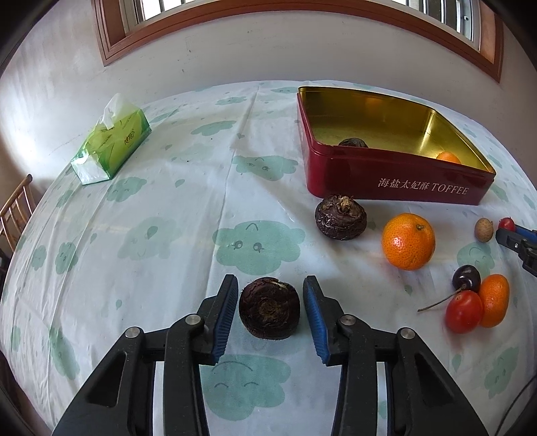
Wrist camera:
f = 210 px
The breadth of the dark brown fruit at (269, 312) is about 33 mm.
Ranking the dark brown fruit at (269, 312) and the table at (134, 235) by depth, the farther comes out as the table.
Along the camera's viewing axis, the red toffee tin at (386, 181) is 152 mm out.
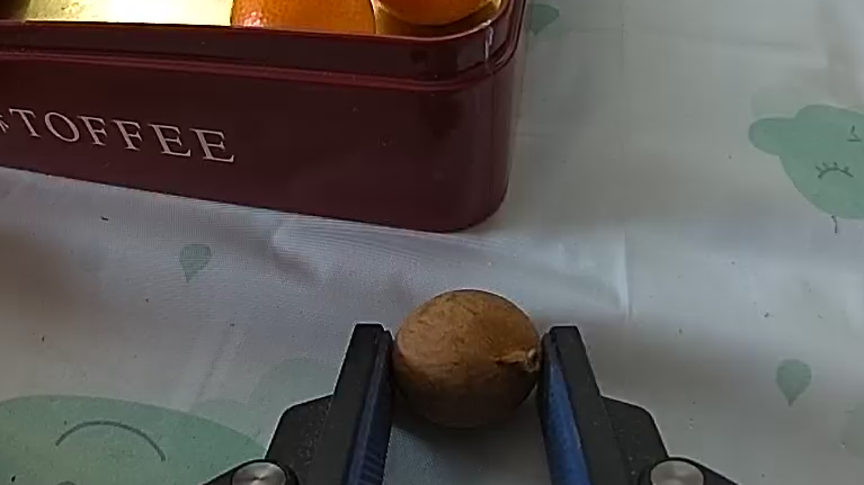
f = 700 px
The breadth of the round tan-brown fruit at (466, 358) is about 25 mm.
Along the camera's viewing axis, the round tan-brown fruit at (466, 358) is 111 mm out.
